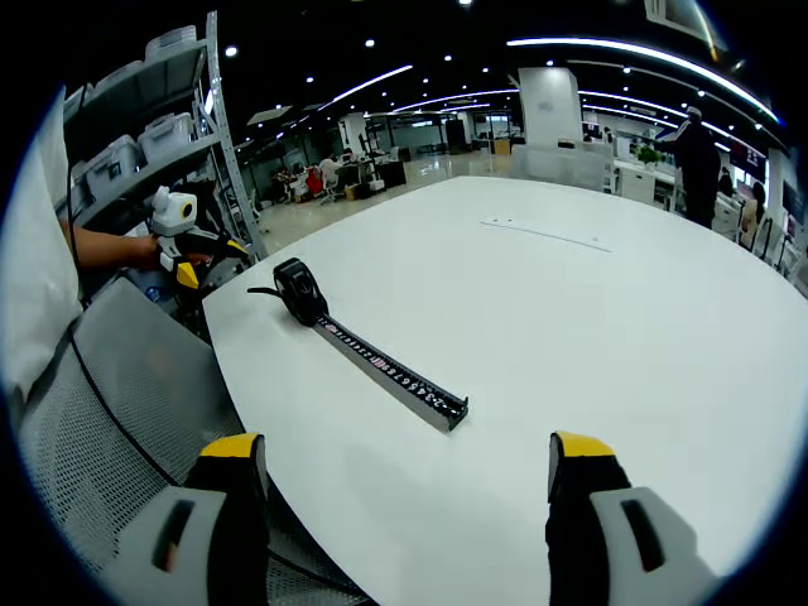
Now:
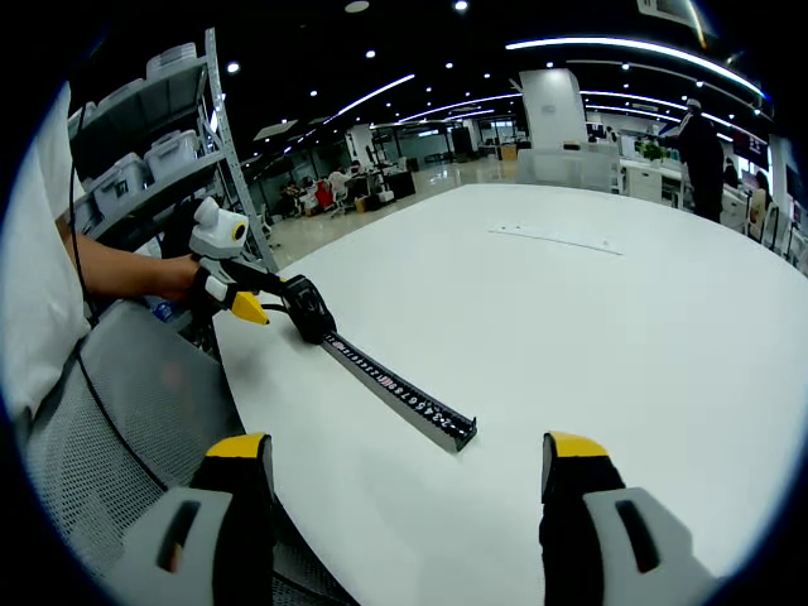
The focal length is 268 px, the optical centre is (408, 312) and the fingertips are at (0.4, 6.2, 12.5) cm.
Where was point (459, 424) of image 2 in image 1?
[451, 404]
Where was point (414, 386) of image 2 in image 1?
[407, 368]
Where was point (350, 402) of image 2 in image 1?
[342, 382]
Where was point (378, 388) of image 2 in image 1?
[371, 369]
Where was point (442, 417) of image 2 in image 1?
[434, 397]
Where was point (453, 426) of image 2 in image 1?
[445, 405]
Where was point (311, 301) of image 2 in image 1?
[305, 283]
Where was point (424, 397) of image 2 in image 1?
[417, 377]
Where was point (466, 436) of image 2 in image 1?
[458, 415]
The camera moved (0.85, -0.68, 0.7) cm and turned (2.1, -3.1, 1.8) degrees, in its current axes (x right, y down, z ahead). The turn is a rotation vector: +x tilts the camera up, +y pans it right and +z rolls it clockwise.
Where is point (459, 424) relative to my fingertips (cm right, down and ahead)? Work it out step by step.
In image 1: (451, 404)
Lens distortion: too large to triangulate
Depth by eye ≈ 19.3 cm
Right of the camera ≈ 4.0 cm
Down from the camera ≈ 8.8 cm
From the fingertips = (right, down, depth) - fingertips = (4.0, 8.8, 19.3) - (0.4, 6.2, 12.5) = (3.6, 2.6, 6.8) cm
Between the fingers? no
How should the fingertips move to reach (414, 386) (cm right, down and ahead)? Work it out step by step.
In image 1: (407, 368)
Lens distortion: small
Corrected for the turn = (407, 368) rotated by (-2.1, 3.1, -1.8) degrees = (423, 378)
Shift in x = 423 - 414 = 9 px, too small to triangulate
Depth by eye ≈ 24.1 cm
Right of the camera ≈ 0.6 cm
Down from the camera ≈ 6.9 cm
From the fingertips = (right, down, depth) - fingertips = (0.6, 6.9, 24.1) - (0.4, 6.2, 12.5) = (0.2, 0.7, 11.6) cm
Between the fingers? no
